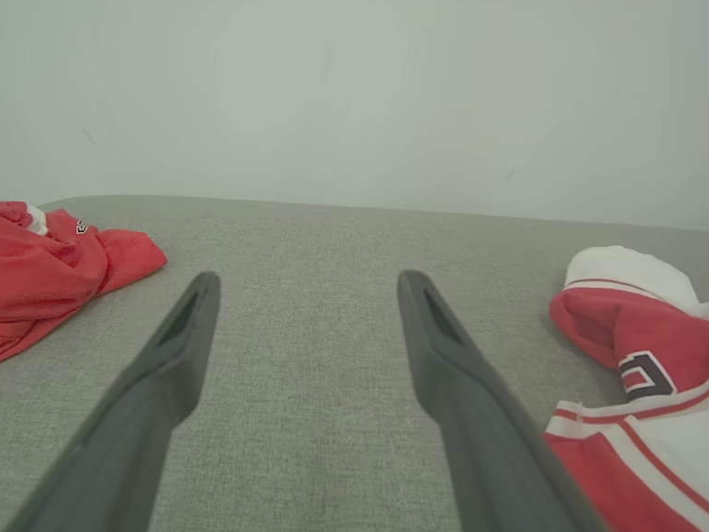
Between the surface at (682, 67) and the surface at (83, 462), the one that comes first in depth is the surface at (83, 462).
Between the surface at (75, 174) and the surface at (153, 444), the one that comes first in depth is the surface at (153, 444).
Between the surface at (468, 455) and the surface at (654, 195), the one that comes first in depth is the surface at (468, 455).
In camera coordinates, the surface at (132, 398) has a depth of 6.9 cm.
